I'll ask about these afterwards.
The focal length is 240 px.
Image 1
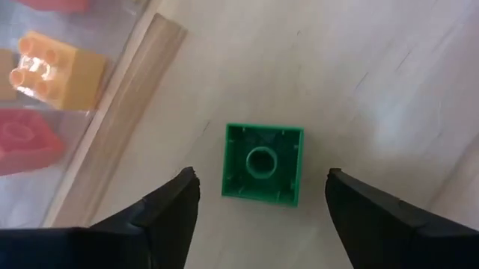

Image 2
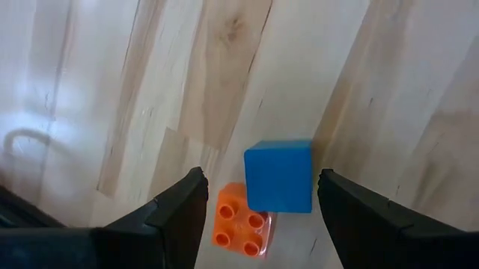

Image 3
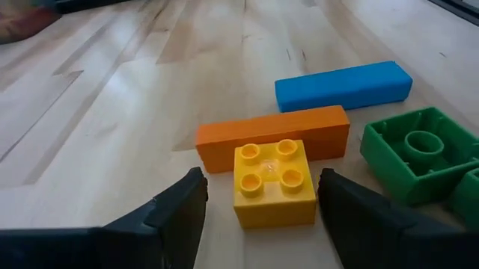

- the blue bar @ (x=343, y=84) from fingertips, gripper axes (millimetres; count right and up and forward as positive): [50, 36, 48]
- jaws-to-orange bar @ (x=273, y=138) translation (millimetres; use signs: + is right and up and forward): [5, 16, 10]
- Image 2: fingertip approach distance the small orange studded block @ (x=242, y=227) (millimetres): 8
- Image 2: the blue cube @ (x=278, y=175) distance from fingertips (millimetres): 7
